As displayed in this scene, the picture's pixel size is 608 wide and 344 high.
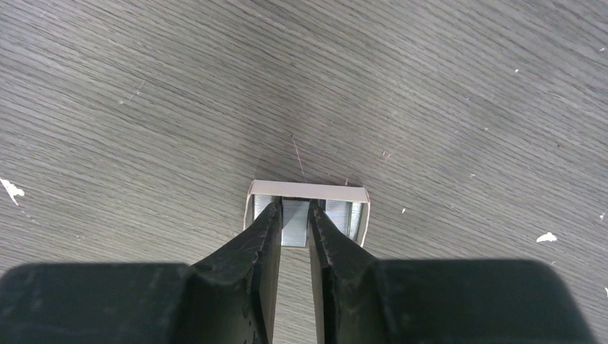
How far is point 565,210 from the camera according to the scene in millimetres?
159

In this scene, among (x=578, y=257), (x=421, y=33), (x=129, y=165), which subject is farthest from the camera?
(x=578, y=257)

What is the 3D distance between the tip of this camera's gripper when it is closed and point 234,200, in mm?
32

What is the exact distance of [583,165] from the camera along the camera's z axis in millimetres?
147

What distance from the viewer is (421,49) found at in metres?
0.12

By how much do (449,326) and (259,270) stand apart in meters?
0.05

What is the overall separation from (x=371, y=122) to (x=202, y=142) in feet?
0.25

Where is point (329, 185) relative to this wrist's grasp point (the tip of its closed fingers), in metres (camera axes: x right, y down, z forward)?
(0.017, -0.013, 0.003)

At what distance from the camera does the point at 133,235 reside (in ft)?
0.55

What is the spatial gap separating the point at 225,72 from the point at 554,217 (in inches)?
7.08

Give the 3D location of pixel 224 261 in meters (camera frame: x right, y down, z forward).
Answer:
(-0.020, 0.022, 0.080)

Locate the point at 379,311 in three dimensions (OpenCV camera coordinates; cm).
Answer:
(1.0, 1.6, 3.7)

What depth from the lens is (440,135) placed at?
141mm

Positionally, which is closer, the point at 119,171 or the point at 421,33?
the point at 421,33

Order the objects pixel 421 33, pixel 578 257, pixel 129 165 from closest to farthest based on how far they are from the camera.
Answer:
pixel 421 33, pixel 129 165, pixel 578 257

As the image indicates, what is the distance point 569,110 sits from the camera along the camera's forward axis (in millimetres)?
135

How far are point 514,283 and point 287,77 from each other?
113 millimetres

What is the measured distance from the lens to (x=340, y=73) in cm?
12.8

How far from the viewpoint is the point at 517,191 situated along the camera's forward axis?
0.15m

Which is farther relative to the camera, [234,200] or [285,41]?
[234,200]

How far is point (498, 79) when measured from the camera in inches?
5.09

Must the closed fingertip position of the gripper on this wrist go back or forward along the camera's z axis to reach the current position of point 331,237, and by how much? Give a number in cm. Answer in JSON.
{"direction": "back", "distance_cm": 4.9}

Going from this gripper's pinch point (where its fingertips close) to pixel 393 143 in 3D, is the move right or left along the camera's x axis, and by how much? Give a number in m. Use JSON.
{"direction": "right", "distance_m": 0.046}

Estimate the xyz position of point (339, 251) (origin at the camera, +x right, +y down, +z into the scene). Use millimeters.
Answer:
(11, 22, 89)

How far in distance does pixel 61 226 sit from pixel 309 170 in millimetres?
136

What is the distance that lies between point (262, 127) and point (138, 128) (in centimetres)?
5.6

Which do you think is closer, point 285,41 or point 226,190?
point 285,41
